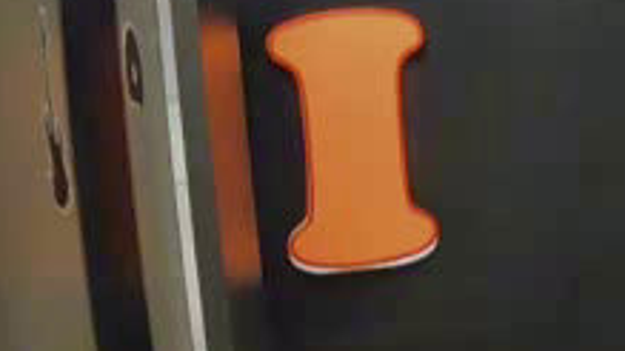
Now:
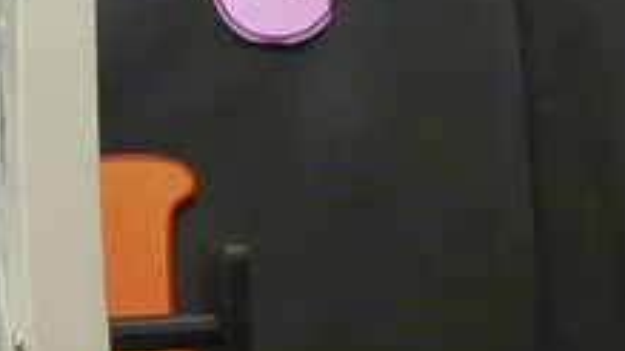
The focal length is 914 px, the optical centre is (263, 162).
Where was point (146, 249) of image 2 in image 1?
[376, 105]
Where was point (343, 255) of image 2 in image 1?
[593, 109]
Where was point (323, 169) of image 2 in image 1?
[564, 17]
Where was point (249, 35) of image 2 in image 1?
out of view
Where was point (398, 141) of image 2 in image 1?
out of view
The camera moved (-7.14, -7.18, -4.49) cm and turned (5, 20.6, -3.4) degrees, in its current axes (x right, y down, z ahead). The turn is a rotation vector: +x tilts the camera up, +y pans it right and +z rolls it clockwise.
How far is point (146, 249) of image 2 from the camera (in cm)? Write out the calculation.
In image 1: (376, 105)
Lens distortion: too large to triangulate
Estimated depth: about 75.7 cm
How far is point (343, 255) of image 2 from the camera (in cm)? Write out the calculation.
In image 1: (593, 109)
Lens distortion: too large to triangulate
Estimated depth: about 82.6 cm
